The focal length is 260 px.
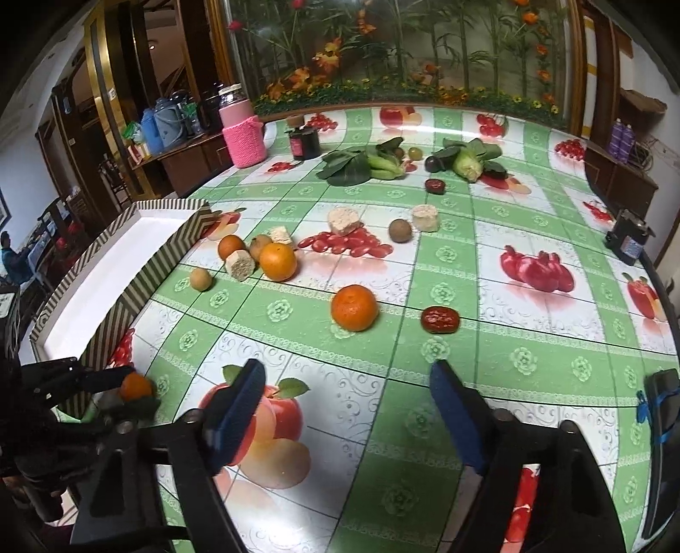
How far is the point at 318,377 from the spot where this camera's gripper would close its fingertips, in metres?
0.04

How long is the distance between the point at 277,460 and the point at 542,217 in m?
0.38

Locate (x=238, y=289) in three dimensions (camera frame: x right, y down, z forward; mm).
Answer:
(-102, -3, 231)

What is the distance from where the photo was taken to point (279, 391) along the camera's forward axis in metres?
0.16

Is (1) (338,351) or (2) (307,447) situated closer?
(2) (307,447)

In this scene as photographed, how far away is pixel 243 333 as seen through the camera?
19.6 centimetres

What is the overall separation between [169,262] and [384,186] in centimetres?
29.3

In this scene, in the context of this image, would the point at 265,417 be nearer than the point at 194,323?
Yes

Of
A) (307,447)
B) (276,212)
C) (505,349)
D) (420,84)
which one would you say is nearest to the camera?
(307,447)

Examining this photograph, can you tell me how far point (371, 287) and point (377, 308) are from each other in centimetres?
3.7

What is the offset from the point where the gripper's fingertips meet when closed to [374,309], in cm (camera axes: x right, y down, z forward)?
(1.8, -2.5, 4.7)

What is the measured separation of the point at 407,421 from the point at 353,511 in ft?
0.21

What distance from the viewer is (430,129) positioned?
1.458 feet

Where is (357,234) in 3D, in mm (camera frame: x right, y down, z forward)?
(11, -59, 262)

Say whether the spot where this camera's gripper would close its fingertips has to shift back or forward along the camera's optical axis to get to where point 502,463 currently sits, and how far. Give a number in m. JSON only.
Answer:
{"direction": "back", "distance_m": 0.081}

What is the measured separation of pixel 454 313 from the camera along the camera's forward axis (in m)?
0.17

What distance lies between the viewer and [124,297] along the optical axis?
20.2 centimetres

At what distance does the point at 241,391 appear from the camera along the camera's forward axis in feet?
0.27

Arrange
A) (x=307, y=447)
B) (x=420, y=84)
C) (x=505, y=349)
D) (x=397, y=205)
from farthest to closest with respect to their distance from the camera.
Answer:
(x=420, y=84) > (x=397, y=205) > (x=505, y=349) > (x=307, y=447)

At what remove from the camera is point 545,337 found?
159 millimetres

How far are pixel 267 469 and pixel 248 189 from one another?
400mm

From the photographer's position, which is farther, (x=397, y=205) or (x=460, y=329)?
(x=397, y=205)

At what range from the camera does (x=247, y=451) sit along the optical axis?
0.436 feet

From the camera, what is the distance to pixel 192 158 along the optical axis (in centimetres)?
120.0

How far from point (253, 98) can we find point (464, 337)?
1.60m

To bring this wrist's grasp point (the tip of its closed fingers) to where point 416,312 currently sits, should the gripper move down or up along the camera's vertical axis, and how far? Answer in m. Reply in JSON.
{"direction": "up", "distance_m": 0.022}

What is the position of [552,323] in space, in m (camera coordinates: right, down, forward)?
(0.168, 0.026, 0.165)
